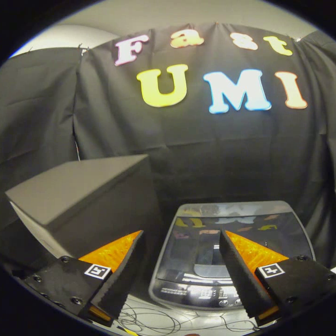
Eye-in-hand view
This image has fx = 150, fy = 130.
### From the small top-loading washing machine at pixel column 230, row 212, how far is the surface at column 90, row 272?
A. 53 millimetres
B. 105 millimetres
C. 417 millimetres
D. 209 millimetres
C.

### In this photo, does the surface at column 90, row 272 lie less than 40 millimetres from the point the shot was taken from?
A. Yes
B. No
B.

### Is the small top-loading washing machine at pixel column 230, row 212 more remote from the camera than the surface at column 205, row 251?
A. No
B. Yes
B.

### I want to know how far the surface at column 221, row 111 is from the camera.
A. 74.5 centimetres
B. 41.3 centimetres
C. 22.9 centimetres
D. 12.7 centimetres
A.

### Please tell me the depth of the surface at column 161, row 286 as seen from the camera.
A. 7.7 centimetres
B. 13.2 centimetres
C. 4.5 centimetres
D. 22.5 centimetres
D.

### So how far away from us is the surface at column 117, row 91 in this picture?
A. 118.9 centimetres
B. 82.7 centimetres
B.

